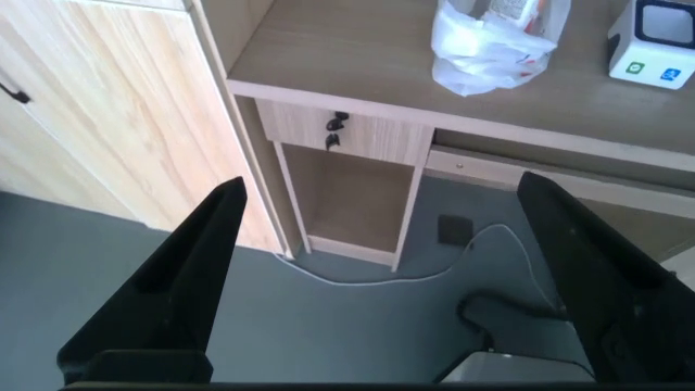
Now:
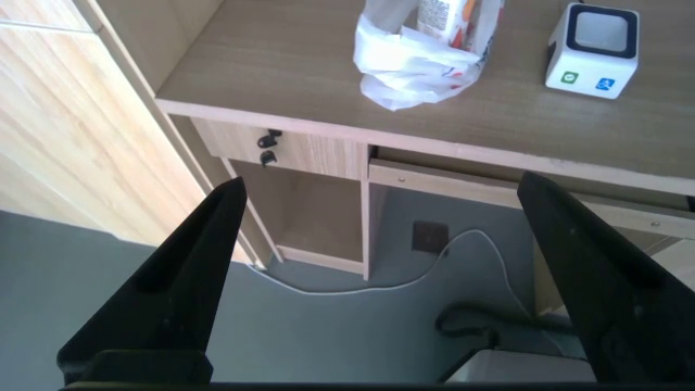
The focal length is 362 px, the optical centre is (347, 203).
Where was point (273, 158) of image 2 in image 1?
[336, 141]
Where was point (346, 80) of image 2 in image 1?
[417, 66]
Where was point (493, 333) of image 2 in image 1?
[519, 325]
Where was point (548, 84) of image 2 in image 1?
[612, 74]
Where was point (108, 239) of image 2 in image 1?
[136, 227]
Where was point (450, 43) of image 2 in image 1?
[525, 31]
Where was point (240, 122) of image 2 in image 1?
[311, 104]
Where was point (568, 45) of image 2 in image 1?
[636, 35]
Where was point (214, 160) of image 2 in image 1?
[267, 144]
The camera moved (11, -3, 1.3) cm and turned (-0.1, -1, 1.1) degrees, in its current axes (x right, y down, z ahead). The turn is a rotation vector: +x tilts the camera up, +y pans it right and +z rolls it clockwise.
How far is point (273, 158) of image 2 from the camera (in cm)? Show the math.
Match in image 1: (336, 141)
Lens distortion: small
Without the rotation = (336, 141) rotated by (0.1, 1, -1.1) degrees = (341, 141)
Shift in x = 341 - 273 = 68 px
Pixels from centre = 341 - 347 = -6 px
Depth = (focal length × move right - pixels from centre × move ahead) / shift = (362 × 11 - (-6) × 1.3) / 68 = (3982 - (-7.8)) / 68 = 3989.8 / 68 = 58.7 cm
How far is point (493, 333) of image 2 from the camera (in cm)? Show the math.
Match in image 1: (519, 325)
Lens distortion: small
Without the rotation = (519, 325) rotated by (0.1, 1, -1.1) degrees = (529, 322)
Shift in x = 529 - 493 = 36 px
Pixels from centre = 529 - 347 = 182 px
Depth = (focal length × move right - pixels from centre × move ahead) / shift = (362 × 11 - 182 × 1.3) / 36 = (3982 - 236.6) / 36 = 3745.4 / 36 = 104.0 cm
